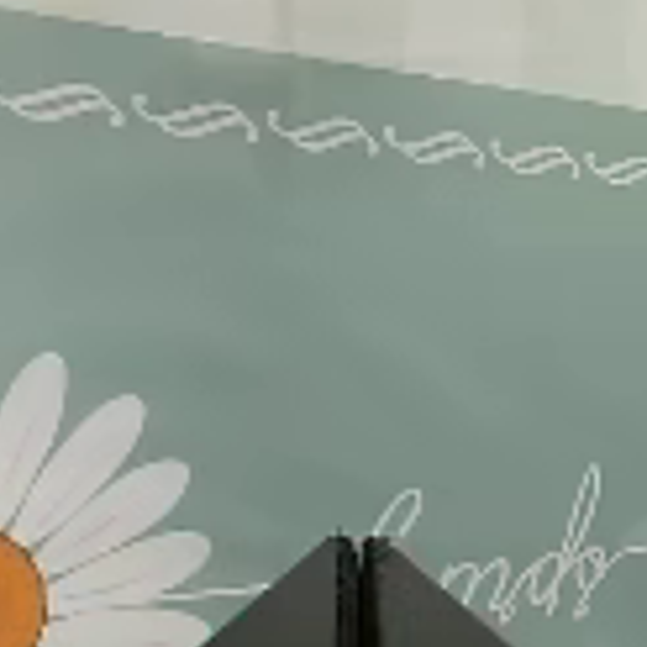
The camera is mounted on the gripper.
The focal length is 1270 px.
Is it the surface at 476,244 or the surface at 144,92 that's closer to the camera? The nearer one is the surface at 144,92.
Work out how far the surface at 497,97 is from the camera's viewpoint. Close to 35.1 cm.
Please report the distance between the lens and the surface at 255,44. It's about 31.4 cm away.
